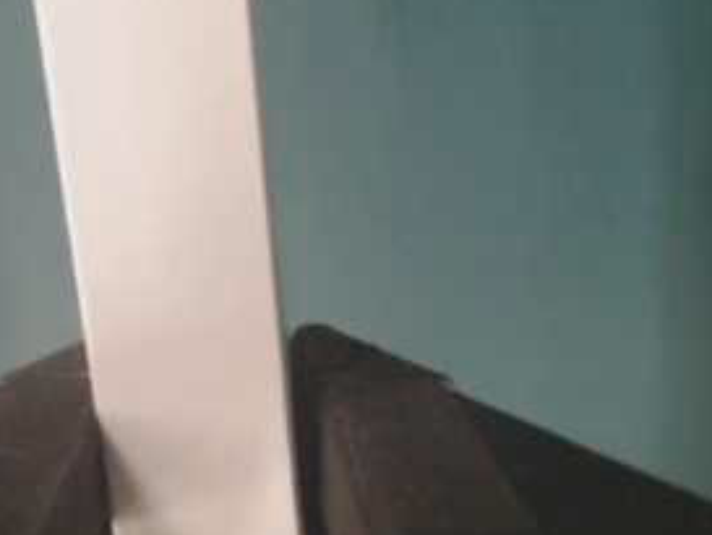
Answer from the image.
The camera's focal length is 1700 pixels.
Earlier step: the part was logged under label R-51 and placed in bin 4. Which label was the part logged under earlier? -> R-51
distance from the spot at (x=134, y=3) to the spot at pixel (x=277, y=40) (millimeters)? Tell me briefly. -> Estimated: 356 mm.
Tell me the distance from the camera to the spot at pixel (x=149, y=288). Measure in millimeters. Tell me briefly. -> Looks like 125 mm.
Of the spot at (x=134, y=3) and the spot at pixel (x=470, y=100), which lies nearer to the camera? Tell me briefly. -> The closer one is the spot at (x=134, y=3).
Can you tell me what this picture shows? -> A blurry close-up of a pale, flat upright strip between dark angular pieces, in front of a plain blue-green background.
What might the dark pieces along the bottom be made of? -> Possibly dark plastic or rubber
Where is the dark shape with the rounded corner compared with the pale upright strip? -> Right next to it, on the right
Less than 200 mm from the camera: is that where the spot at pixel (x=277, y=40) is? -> no
